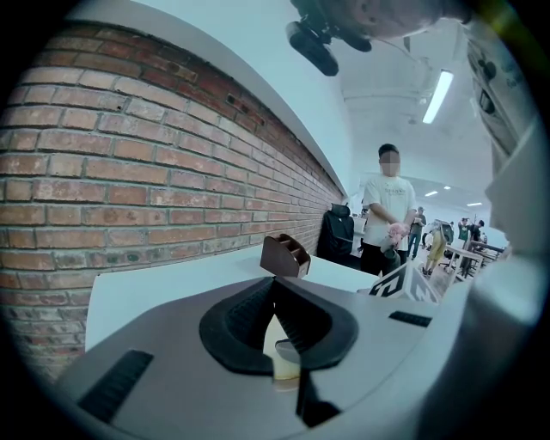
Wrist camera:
> How far does the camera sit from the person located at (387, 215) (millimetres)? Just the number.
819
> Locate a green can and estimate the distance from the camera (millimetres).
green can not visible
